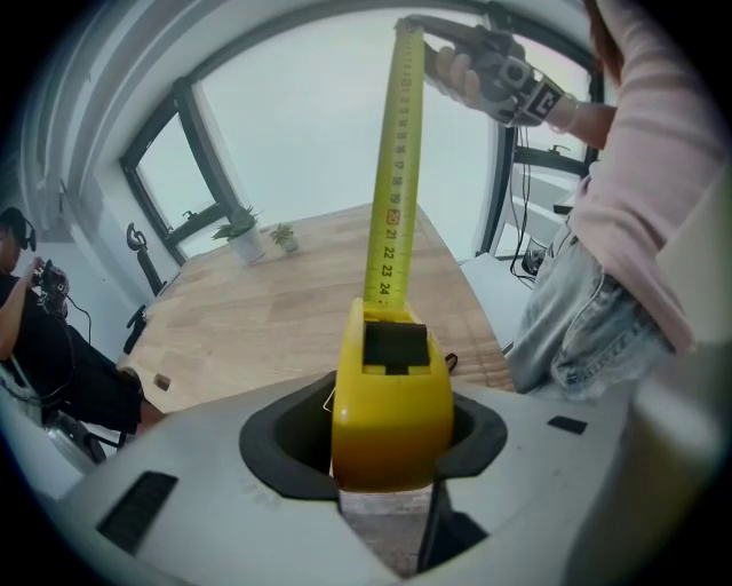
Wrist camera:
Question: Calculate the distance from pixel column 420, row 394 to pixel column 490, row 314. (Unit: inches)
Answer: 27.5 inches or so.

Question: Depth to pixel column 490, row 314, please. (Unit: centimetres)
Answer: 59.9 centimetres, roughly.

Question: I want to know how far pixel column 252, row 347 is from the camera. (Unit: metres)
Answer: 0.267 metres.

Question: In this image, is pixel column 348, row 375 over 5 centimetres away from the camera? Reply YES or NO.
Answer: YES.

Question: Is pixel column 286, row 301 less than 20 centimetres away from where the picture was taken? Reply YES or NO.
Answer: NO.

